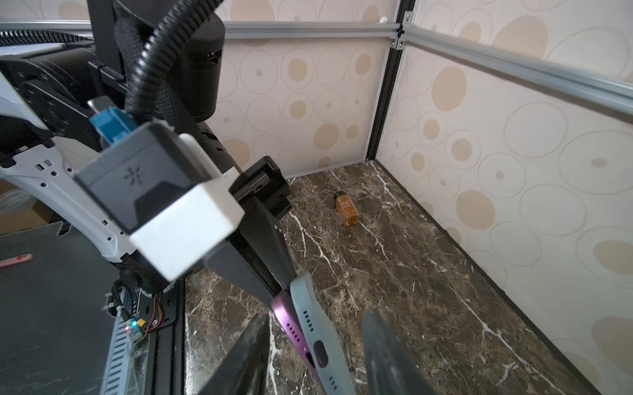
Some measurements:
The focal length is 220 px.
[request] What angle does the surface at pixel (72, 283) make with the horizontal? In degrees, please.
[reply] 0 deg.
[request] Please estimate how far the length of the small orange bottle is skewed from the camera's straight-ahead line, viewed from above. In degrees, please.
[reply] 24 deg.
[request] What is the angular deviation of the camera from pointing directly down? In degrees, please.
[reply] 46 deg.
